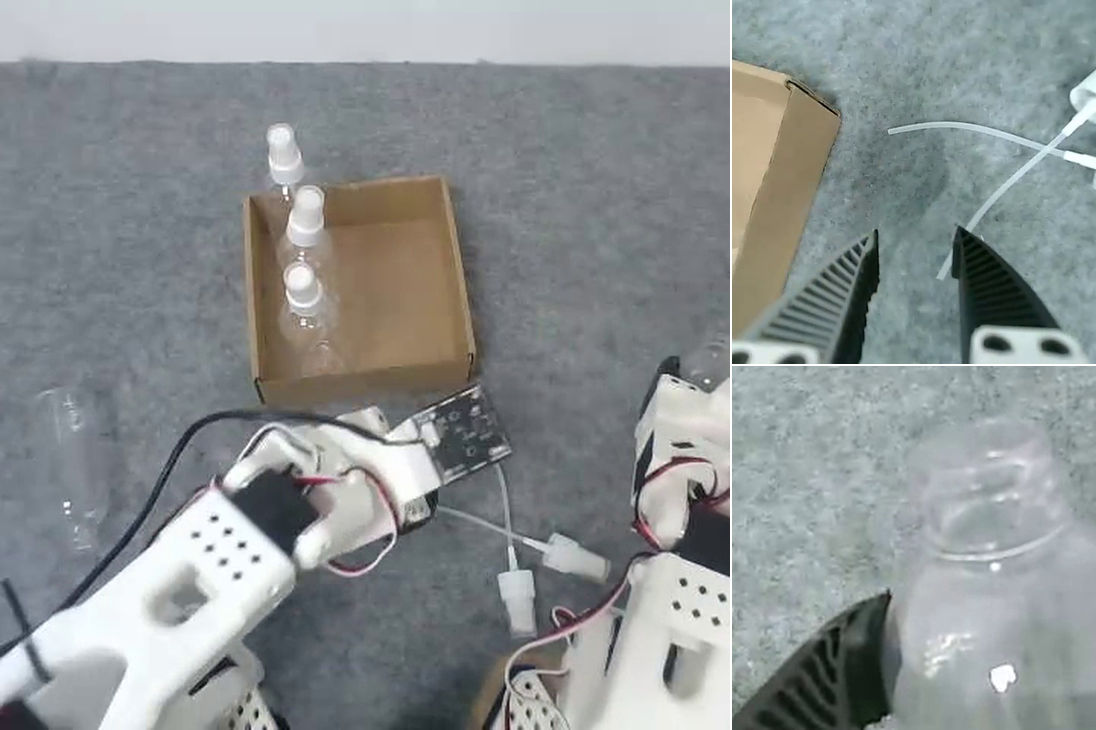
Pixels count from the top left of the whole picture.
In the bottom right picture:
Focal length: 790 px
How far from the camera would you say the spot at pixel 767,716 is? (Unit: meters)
0.108 m

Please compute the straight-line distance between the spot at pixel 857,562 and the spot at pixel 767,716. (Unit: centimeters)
12.7 cm

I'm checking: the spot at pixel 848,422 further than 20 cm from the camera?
yes

